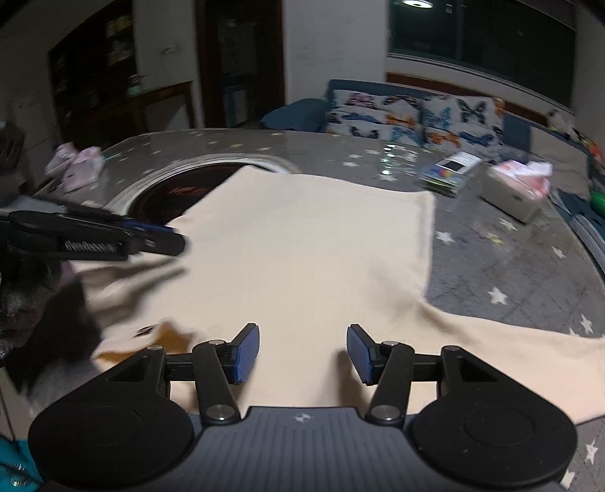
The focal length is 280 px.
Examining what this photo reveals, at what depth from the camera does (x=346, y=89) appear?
1.728 meters

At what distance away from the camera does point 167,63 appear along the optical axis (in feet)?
6.554

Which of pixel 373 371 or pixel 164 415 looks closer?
pixel 164 415

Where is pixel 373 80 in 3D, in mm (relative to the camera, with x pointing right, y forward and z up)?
(536, 1753, 1369)

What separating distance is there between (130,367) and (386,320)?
16.6 cm

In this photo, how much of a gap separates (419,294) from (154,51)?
3.156 meters

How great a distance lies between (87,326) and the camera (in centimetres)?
19.3

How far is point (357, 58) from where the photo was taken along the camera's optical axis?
1.675 metres

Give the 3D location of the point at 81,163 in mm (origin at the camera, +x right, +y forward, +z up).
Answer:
(-466, 427, 205)

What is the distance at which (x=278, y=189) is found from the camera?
0.361 metres

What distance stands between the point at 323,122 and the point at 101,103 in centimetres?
306.6

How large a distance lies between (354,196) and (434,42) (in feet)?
8.999

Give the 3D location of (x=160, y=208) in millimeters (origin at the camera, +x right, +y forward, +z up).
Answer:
(-200, 357, 75)

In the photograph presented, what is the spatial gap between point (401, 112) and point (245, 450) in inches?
78.40

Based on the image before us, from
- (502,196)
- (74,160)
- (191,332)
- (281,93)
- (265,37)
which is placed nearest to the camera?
(191,332)

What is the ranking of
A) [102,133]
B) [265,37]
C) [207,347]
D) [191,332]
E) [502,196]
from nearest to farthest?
[207,347] < [191,332] < [502,196] < [102,133] < [265,37]

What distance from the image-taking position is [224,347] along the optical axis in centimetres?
9.9

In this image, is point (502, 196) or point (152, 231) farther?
point (502, 196)

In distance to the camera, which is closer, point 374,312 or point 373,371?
point 373,371

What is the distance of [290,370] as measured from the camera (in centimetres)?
16.7

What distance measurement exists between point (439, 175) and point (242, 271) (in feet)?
1.081

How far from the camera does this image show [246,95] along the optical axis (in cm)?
318.3

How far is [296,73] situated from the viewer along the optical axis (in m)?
1.872
